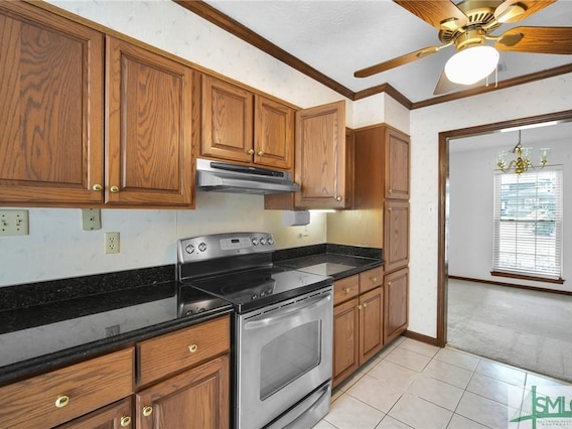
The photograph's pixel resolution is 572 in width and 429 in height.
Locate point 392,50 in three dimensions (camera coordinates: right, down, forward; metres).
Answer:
(0.80, -1.23, 2.05)

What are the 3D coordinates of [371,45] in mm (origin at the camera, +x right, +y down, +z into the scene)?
(624, -1233, 1999)

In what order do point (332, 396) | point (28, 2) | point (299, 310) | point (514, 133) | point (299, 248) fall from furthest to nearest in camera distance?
1. point (514, 133)
2. point (299, 248)
3. point (332, 396)
4. point (299, 310)
5. point (28, 2)

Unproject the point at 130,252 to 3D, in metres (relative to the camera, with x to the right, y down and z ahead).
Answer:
(-0.87, 0.21, 1.54)

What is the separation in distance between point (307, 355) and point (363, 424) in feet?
1.96

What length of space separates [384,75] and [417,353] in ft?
8.64

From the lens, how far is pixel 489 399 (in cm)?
200

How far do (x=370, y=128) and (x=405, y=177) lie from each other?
0.68 metres

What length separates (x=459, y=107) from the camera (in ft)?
8.94

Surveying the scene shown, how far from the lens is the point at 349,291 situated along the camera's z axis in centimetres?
209

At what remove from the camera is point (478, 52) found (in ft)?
4.14

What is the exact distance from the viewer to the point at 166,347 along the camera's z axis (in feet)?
3.62

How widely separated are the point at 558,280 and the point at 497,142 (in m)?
2.43

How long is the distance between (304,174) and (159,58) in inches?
45.2

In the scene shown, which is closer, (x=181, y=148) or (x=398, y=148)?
(x=181, y=148)

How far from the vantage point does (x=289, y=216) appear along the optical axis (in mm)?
2256

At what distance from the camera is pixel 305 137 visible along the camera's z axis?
2069mm

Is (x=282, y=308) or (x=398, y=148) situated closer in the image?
(x=282, y=308)

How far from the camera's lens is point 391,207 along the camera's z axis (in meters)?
2.64

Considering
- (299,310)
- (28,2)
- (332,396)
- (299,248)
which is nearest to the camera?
(28,2)

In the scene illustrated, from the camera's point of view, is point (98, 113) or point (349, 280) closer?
point (98, 113)

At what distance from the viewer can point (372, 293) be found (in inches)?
92.2

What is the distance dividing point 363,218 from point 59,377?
7.81 feet
